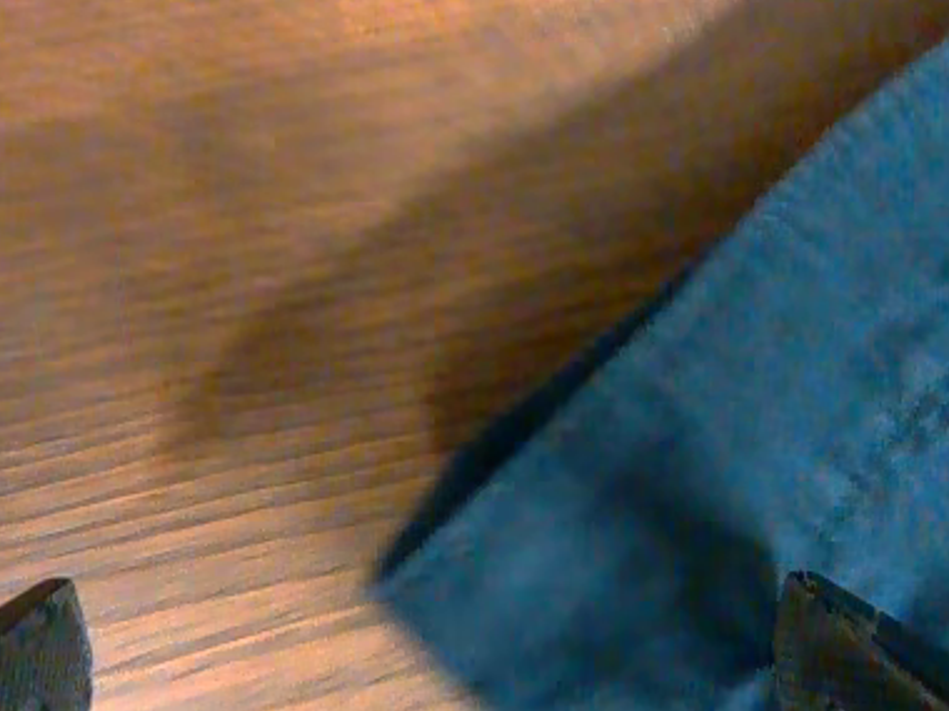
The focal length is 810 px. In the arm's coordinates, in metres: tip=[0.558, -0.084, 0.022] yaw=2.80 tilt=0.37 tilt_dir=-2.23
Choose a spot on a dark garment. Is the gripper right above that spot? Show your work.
Dark garment: pixel (910, 407)
Where the gripper would land: (410, 541)
Offset right in the image: about 0.080 m
Offset up in the image: about 0.019 m
Image right, in the arm's axes = (cos(yaw), sin(yaw)) = (cos(2.80), sin(2.80)) = (-0.942, 0.335)
Image up, in the arm's axes = (-sin(yaw), cos(yaw)) = (-0.335, -0.942)
Move = offset right * image right + offset up * image up = 0.080 * (-0.942, 0.335) + 0.019 * (-0.335, -0.942) = (-0.082, 0.009) m
Goal = tip + move = (0.558, -0.084) + (-0.082, 0.009) = (0.476, -0.075) m
Distance to move = sqrt((-0.082)^2 + 0.009^2) = 0.082 m
Lined up (within 0.02 m)? 0.082 >= 0.02, so no
